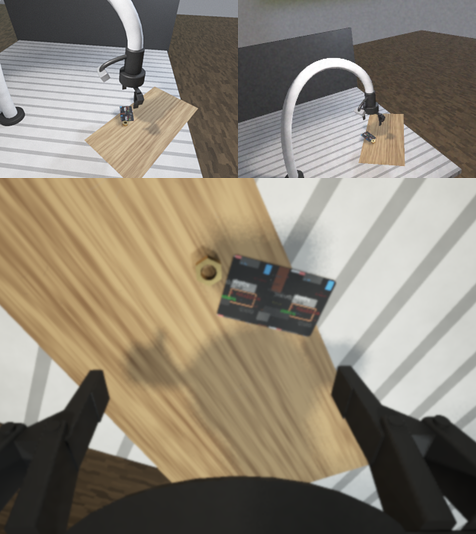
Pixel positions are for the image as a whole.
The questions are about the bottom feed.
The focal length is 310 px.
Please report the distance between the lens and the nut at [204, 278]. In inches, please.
approximately 9 inches
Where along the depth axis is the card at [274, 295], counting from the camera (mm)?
approximately 252 millimeters
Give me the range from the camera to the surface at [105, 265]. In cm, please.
approximately 23 centimeters
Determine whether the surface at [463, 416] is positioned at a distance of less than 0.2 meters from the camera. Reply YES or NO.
NO
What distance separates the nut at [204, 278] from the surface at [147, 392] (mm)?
approximately 135 millimeters
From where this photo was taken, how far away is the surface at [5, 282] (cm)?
approximately 23 centimeters
